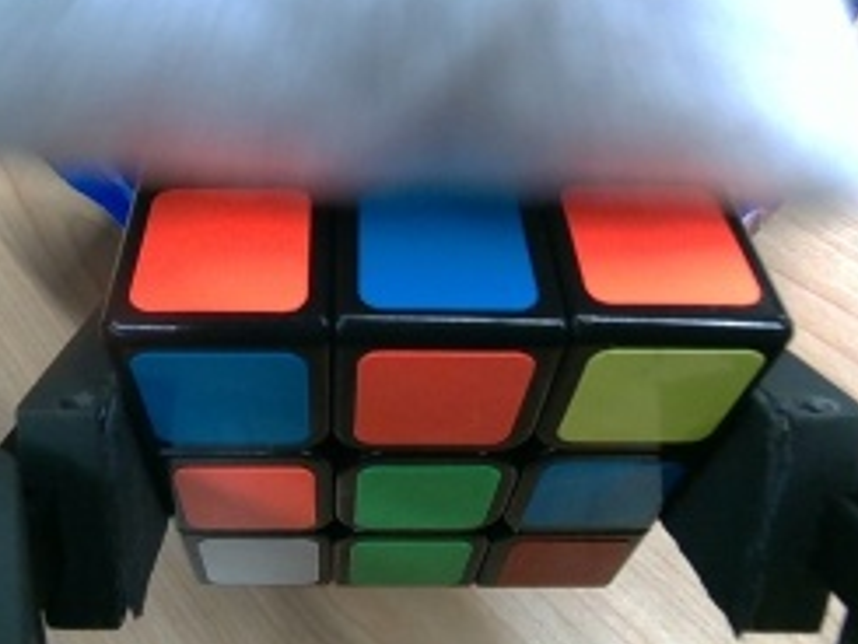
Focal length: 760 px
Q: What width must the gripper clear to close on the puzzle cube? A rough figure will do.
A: 6 centimeters.
